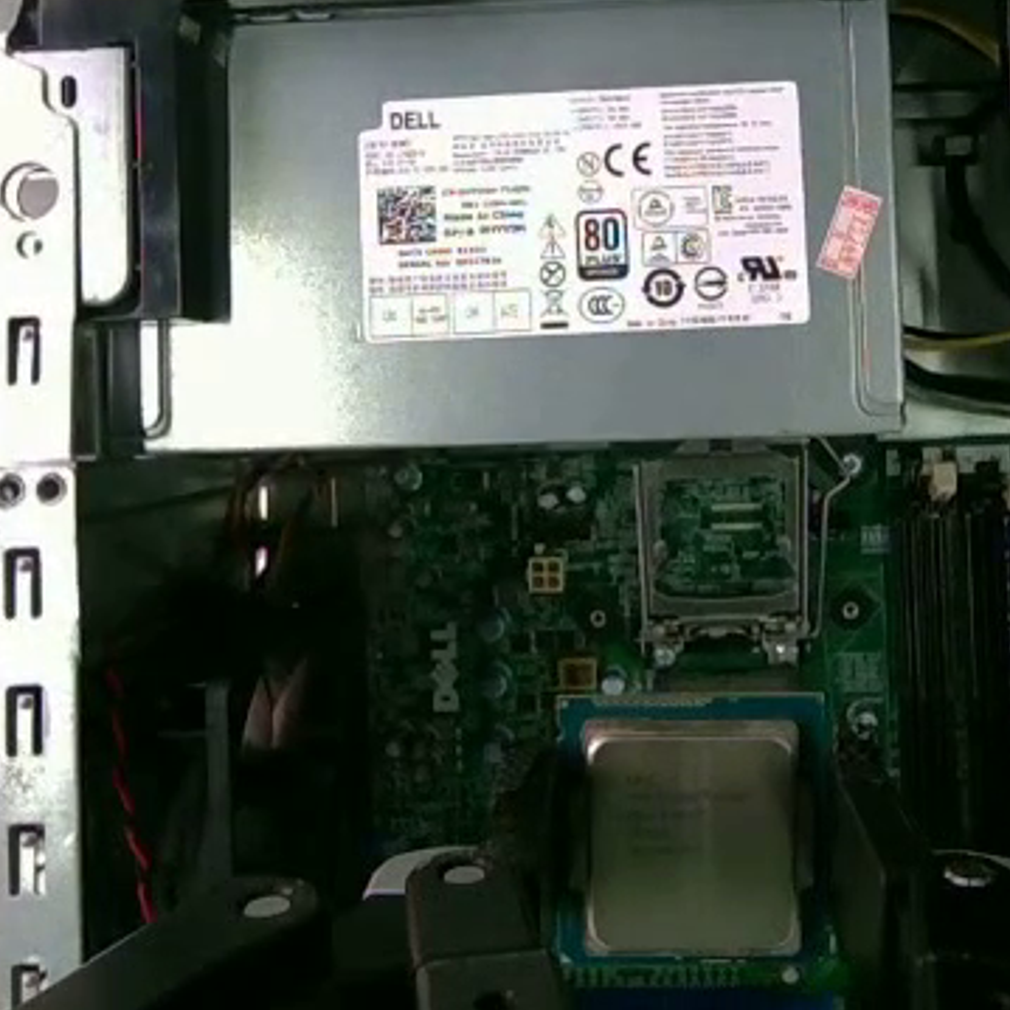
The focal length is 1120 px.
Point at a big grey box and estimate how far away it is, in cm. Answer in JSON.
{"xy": [550, 212], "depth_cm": 19.4}
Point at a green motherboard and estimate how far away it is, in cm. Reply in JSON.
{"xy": [468, 606], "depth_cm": 33.2}
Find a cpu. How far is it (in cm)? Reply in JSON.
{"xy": [687, 839], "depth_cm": 15.4}
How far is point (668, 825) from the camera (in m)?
0.15
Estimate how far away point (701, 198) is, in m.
0.19
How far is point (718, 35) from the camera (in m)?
0.19
